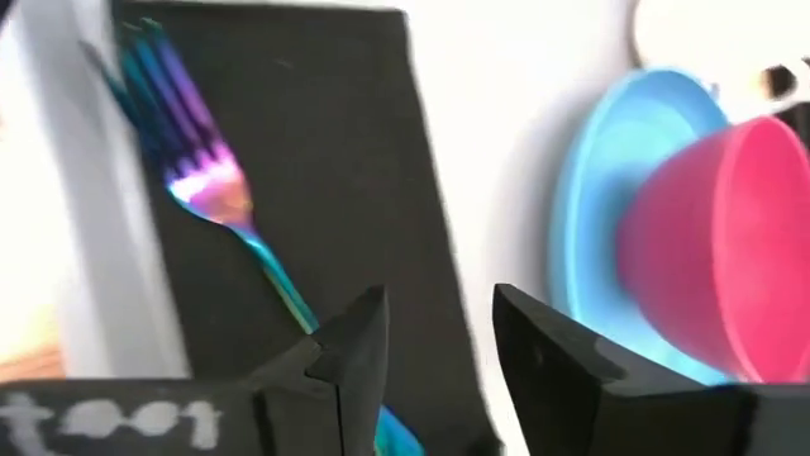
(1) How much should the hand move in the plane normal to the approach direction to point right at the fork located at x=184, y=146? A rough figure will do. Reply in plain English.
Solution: The sideways and vertical offset from the gripper's axis to the fork located at x=184, y=146 is 0.09 m left and 0.04 m up.
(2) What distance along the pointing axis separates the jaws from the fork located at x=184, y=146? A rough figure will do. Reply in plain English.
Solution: The remaining forward travel before the fingers are even with the fork located at x=184, y=146 is 0.05 m.
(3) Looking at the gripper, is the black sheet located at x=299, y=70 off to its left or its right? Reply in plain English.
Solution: Relative to my fingers, the black sheet located at x=299, y=70 is on my left.
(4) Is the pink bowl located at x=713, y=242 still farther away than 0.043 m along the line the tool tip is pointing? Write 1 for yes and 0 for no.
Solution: 1
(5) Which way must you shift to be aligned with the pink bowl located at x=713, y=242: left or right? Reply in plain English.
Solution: Horizontally, the pink bowl located at x=713, y=242 is offset from the gripper to the right.
